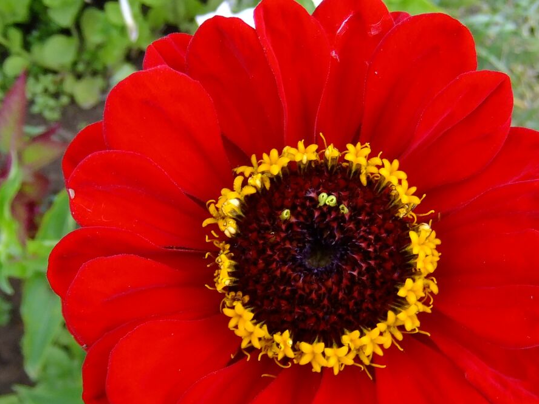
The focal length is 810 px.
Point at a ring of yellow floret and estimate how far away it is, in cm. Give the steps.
Location: (352, 339)
Edges: (264, 155), (378, 364)
Size in pixels = √((378 - 264)² + (364 - 155)²) = 238 px
True size ≈ 4.1 cm
Depth = focal length × true size / size in pixels = 810 × 4.1 / 238 = 14.0 cm
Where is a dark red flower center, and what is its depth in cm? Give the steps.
Location: (321, 253)
Edges: (234, 270), (409, 237)
Size in pixels = √((409 - 234)² + (270 - 237)²) = 178 px
True size ≈ 3.1 cm
Depth = focal length × true size / size in pixels = 810 × 3.1 / 178 = 14.1 cm
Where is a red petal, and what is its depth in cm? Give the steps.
Location: (132, 296)
Edges: (62, 303), (217, 293)
Size in pixels = √((217 - 62)² + (303 - 293)²) = 155 px
True size ≈ 2.5 cm
Depth = focal length × true size / size in pixels = 810 × 2.5 / 155 = 13.1 cm
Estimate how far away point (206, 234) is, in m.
0.141
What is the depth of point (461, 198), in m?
0.139
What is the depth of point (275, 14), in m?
0.130
